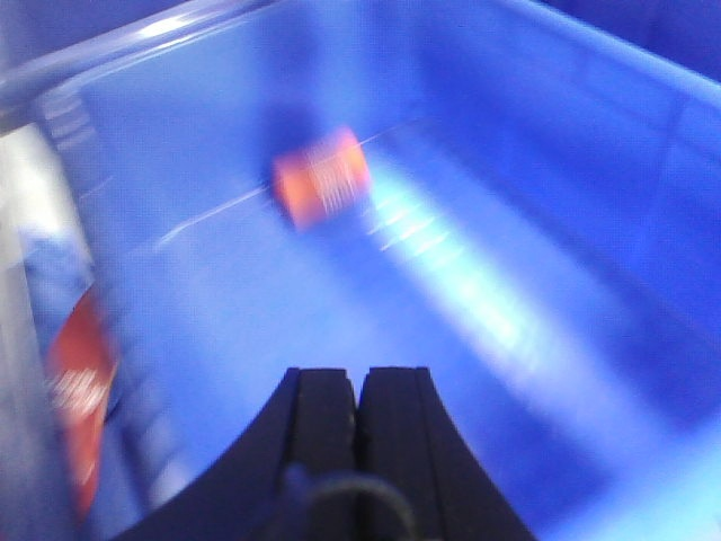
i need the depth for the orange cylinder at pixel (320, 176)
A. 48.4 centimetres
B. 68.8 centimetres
A
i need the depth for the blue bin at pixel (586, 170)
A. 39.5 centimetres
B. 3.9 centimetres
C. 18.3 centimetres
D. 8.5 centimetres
A
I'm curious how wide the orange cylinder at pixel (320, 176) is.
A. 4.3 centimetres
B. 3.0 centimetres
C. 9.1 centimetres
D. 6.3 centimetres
C
